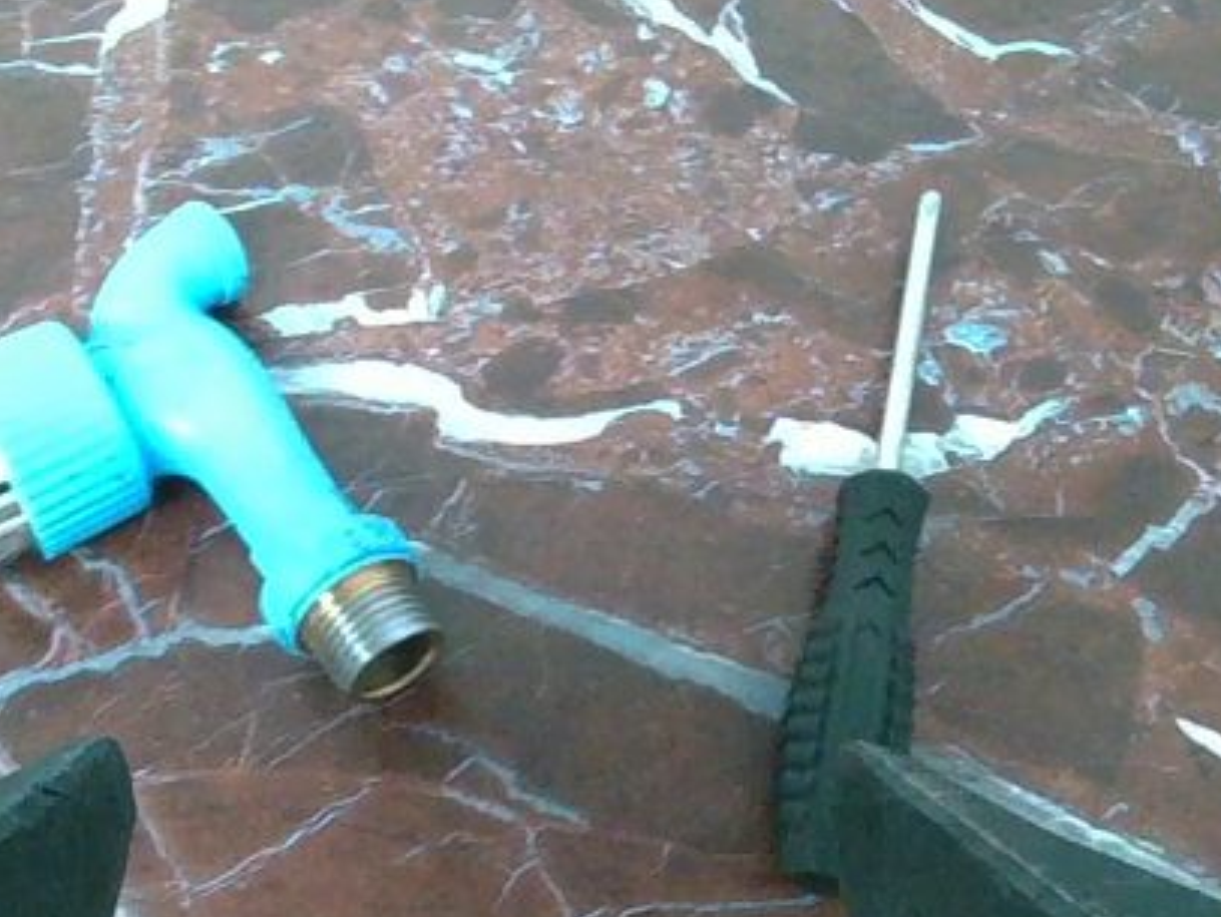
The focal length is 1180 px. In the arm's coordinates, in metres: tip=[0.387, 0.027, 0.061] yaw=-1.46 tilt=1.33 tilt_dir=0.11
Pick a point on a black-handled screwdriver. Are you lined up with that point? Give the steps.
Black-handled screwdriver: at (849, 696)
Spot straight below the gripper: (463, 867)
Offset right in the image ~ 0.064 m
Offset up in the image ~ 0.024 m
Image right, in the arm's axes = (cos(yaw), sin(yaw)) = (cos(-1.46), sin(-1.46)) = (0.111, -0.994)
Image up, in the arm's axes = (-sin(yaw), cos(yaw)) = (0.994, 0.111)
Move = offset right * image right + offset up * image up = 0.064 * (0.111, -0.994) + 0.024 * (0.994, 0.111) = (0.031, -0.061) m
New position = tip + move = (0.387, 0.027) + (0.031, -0.061) = (0.418, -0.034) m
Length of the move = sqrt(0.031**2 + (-0.061)**2) = 0.068 m
Lined up (within 0.02 m)? 0.068 >= 0.02, so no
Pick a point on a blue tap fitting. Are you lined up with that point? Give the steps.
Blue tap fitting: at (46, 434)
Spot straight below the gripper: (463, 867)
Offset right in the image ~ -0.067 m
Offset up in the image ~ 0.064 m
Image right, in the arm's axes = (cos(yaw), sin(yaw)) = (cos(-1.46), sin(-1.46)) = (0.111, -0.994)
Image up, in the arm's axes = (-sin(yaw), cos(yaw)) = (0.994, 0.111)
Move = offset right * image right + offset up * image up = -0.067 * (0.111, -0.994) + 0.064 * (0.994, 0.111) = (0.056, 0.074) m
New position = tip + move = (0.387, 0.027) + (0.056, 0.074) = (0.443, 0.101) m
Length of the move = sqrt(0.056**2 + 0.074**2) = 0.093 m
Lined up (within 0.02 m)? 0.093 >= 0.02, so no
